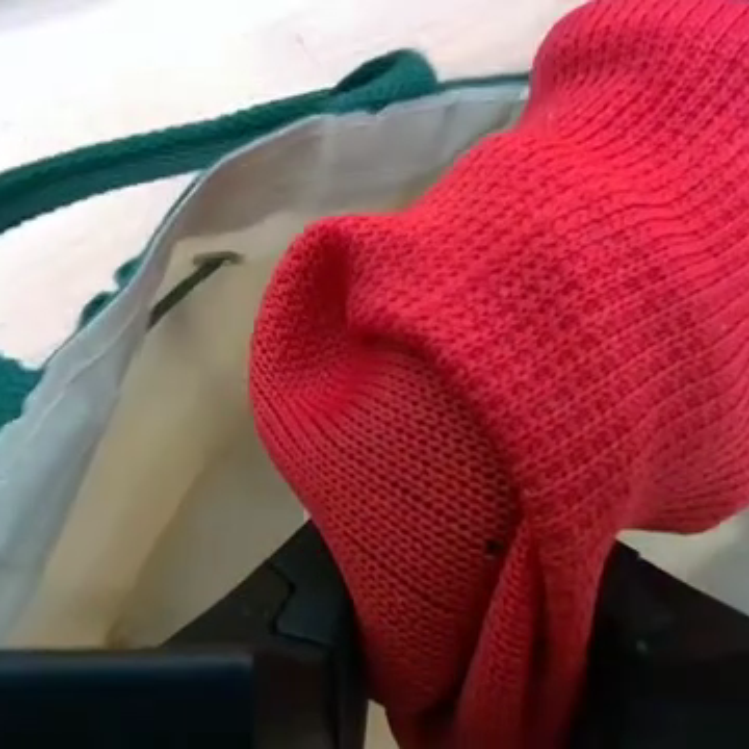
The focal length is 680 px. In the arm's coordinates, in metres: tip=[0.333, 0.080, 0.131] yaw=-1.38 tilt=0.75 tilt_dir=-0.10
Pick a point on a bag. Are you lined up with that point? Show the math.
Bag: pixel (69, 427)
Spot straight below the gripper: (421, 498)
Error right in the image ≈ -0.055 m
Error up in the image ≈ 0.007 m
Image right, in the arm's axes = (cos(yaw), sin(yaw)) = (cos(-1.38), sin(-1.38)) = (0.190, -0.982)
Image up, in the arm's axes = (-sin(yaw), cos(yaw)) = (0.982, 0.190)
Move = error right * image right + error up * image up = -0.055 * (0.190, -0.982) + 0.007 * (0.982, 0.190) = (-0.004, 0.055) m
New position = tip + move = (0.333, 0.080) + (-0.004, 0.055) = (0.329, 0.135) m
Length of the move = sqrt((-0.004)^2 + 0.055^2) = 0.055 m
Lined up (within 0.02 m)? 0.055 >= 0.02, so no
